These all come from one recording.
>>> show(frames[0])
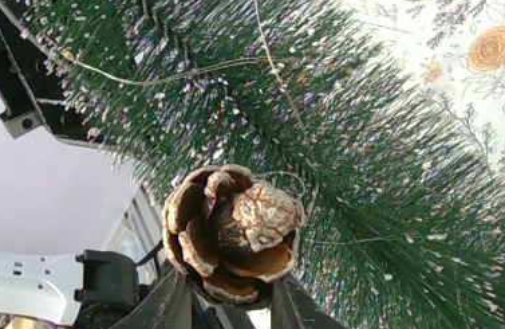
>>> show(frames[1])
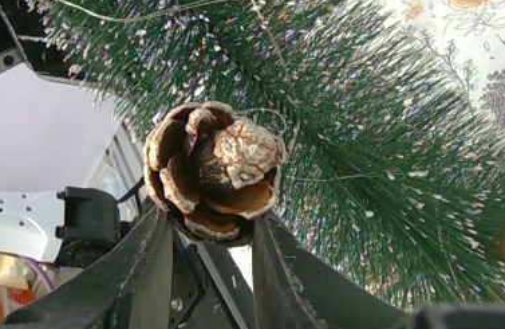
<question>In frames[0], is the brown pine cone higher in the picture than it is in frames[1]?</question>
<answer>no</answer>
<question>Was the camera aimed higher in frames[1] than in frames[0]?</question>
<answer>no</answer>
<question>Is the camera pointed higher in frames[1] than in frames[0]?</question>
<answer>no</answer>
